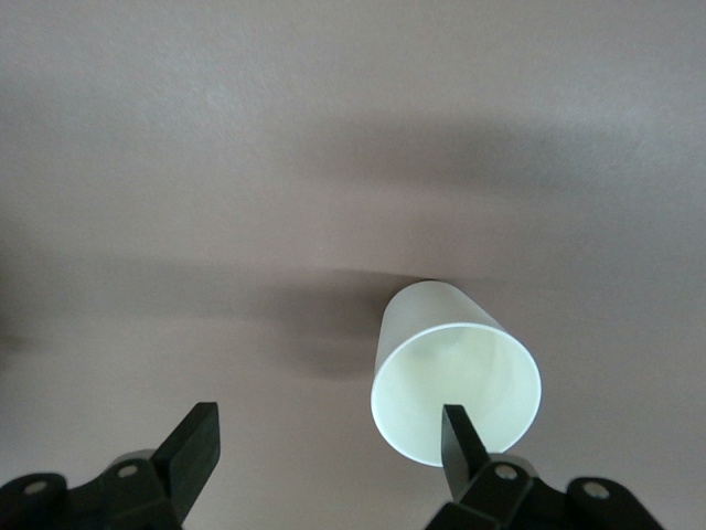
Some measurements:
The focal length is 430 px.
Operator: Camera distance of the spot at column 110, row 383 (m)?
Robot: 0.282 metres
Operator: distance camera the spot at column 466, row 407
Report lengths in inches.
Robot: 9.1 inches
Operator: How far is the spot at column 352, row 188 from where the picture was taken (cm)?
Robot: 24.5 centimetres
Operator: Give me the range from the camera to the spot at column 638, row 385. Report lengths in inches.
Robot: 11.6 inches
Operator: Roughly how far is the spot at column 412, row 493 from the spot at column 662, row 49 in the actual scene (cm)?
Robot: 32.3 centimetres
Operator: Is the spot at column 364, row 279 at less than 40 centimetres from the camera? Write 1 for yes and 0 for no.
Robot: 1
